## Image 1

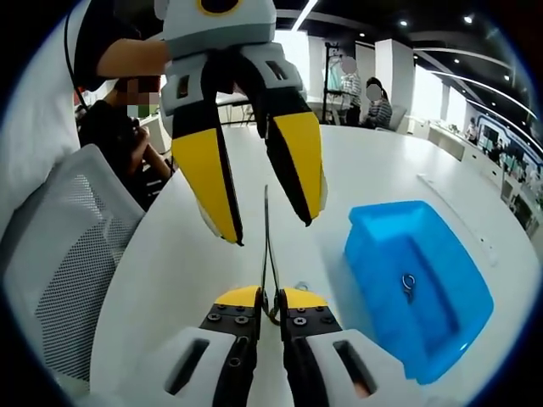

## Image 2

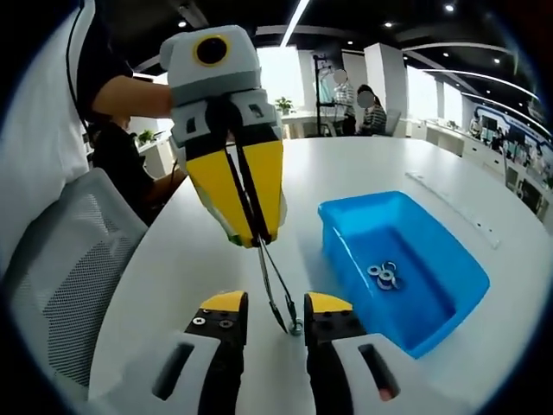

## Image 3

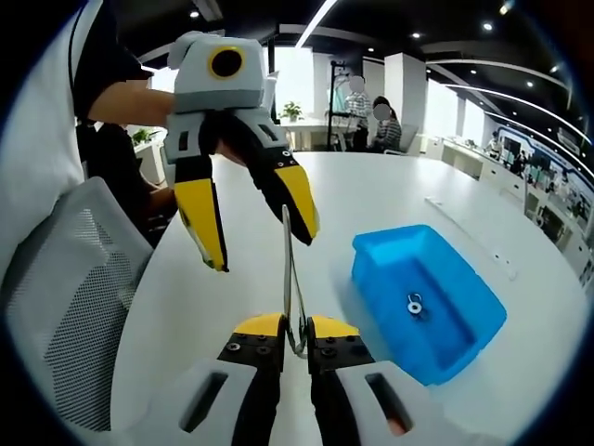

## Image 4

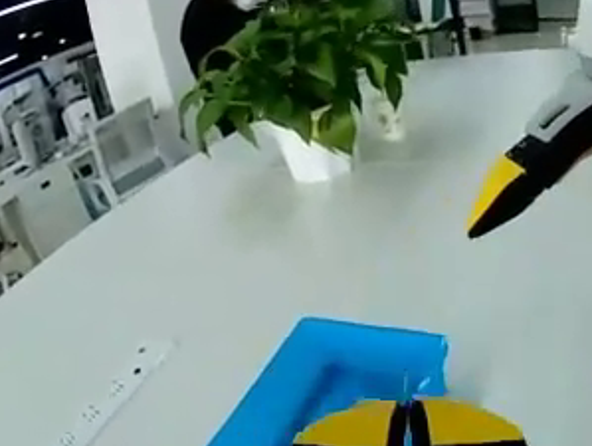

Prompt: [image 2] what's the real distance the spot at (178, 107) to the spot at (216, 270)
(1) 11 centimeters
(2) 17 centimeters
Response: (2)

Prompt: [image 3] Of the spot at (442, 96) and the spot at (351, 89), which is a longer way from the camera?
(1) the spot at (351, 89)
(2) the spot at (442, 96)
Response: (2)

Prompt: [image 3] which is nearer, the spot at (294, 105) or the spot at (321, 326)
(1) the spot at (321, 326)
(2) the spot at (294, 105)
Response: (1)

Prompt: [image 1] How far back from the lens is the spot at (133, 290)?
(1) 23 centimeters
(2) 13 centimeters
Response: (2)

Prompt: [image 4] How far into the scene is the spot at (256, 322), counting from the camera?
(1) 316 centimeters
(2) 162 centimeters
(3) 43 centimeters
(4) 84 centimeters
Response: (3)

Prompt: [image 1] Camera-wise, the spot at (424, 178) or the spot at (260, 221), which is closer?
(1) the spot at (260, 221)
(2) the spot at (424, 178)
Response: (1)

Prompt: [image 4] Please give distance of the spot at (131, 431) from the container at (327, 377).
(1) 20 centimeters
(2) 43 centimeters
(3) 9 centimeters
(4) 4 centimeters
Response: (1)

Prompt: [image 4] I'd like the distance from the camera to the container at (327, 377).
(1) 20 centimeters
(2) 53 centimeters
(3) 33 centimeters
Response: (3)

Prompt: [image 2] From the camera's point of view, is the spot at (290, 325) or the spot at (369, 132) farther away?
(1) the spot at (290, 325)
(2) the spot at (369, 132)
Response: (2)

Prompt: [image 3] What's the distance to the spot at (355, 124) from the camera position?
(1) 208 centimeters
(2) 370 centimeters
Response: (1)

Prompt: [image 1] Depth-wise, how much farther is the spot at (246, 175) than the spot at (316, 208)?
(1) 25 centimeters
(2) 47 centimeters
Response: (1)

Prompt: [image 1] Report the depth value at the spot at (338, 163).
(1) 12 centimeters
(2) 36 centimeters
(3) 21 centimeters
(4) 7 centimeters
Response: (2)

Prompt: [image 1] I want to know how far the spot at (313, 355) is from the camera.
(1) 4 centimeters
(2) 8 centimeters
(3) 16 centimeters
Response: (1)

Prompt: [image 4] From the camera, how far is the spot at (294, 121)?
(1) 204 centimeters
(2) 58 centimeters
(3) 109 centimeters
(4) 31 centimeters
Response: (2)

